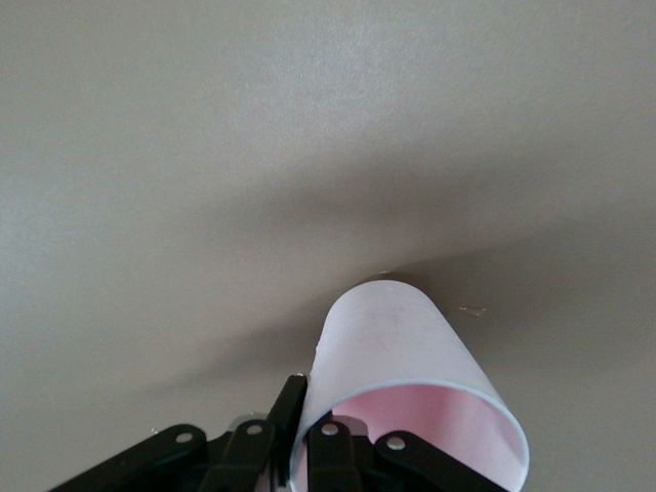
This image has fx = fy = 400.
From the camera's point of view, is the surface at (367,310) or the cup located at (405,354) farther away?

The surface at (367,310) is the more distant one.

What distance is the surface at (544,98) from the camera at (centimetres)?

Roughly 17.1cm.

What's the distance between the cup located at (405,354) and the surface at (367,310) (centimetres)?

Just about 4.2cm.

Estimate how far from the lens the surface at (100,129) is. In centimetres, please.

19.2cm.

What's the depth to the surface at (88,45) (centimetres)?

18.1cm, roughly.

What's the camera depth reading for the surface at (250,147) (centimetres)?

Its depth is about 18.8cm.

Camera distance of the surface at (314,161) (centimetres)?

The camera is 18.8cm from the surface at (314,161).

distance the surface at (88,45) and the surface at (314,161)
In centimetres, please.

I get 11.6cm.

